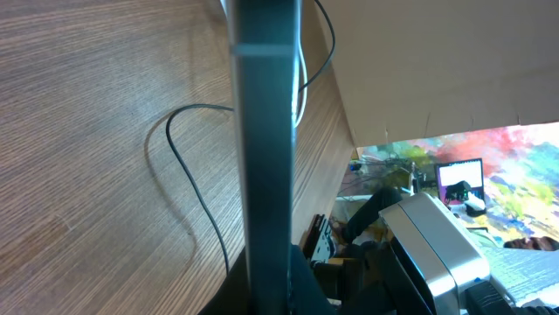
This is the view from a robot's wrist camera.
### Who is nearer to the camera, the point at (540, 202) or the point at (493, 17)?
The point at (493, 17)

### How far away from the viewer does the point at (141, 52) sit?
30.9 centimeters

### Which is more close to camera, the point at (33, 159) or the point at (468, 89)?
The point at (33, 159)

